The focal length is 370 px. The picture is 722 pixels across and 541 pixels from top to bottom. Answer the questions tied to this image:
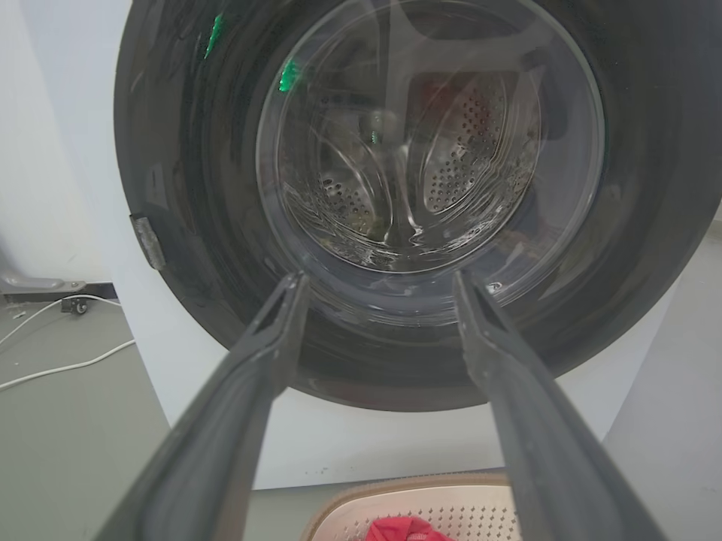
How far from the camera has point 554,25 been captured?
25.6cm

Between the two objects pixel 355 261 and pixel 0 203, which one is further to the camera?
pixel 0 203

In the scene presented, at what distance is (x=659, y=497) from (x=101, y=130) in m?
0.852

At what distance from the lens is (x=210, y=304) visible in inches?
13.70

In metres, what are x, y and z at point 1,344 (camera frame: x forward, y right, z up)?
(0.927, -0.878, -0.181)

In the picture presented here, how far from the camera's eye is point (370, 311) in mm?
396

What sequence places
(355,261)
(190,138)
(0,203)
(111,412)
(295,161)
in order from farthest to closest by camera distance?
(0,203), (111,412), (355,261), (295,161), (190,138)

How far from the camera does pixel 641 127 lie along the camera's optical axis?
275mm

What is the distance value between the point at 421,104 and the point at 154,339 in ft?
1.196

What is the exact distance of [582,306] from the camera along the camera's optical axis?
355 millimetres

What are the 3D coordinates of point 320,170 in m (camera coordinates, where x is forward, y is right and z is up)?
(0.364, -0.040, 0.099)

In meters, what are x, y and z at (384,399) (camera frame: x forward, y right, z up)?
(0.403, 0.025, -0.140)

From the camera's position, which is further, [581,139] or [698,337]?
[698,337]

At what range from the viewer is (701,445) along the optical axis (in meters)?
0.597

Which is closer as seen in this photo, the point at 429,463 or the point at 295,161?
the point at 295,161

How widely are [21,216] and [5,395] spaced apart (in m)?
0.445

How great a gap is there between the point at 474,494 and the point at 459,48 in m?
0.483

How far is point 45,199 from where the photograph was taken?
93.3cm

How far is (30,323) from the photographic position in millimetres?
1000

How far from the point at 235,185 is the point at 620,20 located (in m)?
0.321

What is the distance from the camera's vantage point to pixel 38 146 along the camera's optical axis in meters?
0.867

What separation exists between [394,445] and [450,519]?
112 mm

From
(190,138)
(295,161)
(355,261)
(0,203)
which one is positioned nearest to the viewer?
(190,138)
